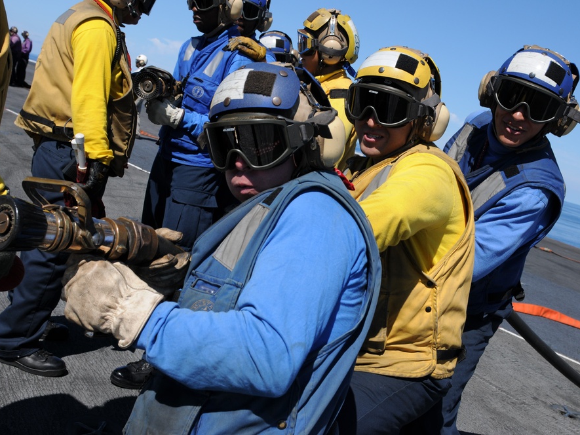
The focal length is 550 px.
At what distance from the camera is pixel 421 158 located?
2350 millimetres

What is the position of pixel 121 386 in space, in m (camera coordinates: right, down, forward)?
(-1.10, 1.11, 3.60)

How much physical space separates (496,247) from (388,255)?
82cm

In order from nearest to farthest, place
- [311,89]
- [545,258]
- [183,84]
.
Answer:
1. [311,89]
2. [183,84]
3. [545,258]

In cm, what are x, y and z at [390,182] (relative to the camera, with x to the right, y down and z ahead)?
(40, -14, 213)

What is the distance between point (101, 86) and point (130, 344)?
2407mm

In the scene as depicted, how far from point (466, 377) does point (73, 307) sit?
2.39 m

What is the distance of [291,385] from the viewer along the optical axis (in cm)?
155

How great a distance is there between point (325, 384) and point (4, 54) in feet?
6.86

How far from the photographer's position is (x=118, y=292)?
5.07ft

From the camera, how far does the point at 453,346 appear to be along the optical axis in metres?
2.34

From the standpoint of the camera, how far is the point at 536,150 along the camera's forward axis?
316 cm

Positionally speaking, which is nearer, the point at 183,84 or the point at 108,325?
the point at 108,325

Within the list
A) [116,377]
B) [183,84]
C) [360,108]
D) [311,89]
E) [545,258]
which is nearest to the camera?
[311,89]

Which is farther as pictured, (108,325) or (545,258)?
(545,258)

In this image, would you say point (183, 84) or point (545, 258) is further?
point (545, 258)

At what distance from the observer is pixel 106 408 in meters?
3.34

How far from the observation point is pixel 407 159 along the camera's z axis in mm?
2391

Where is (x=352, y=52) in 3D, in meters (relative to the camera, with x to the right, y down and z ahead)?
(0.65, -1.71, 5.66)

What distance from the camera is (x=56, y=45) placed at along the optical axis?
3484mm

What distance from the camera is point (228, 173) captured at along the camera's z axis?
1902 millimetres

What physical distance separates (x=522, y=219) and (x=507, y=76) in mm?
864

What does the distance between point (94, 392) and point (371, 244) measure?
8.34 ft
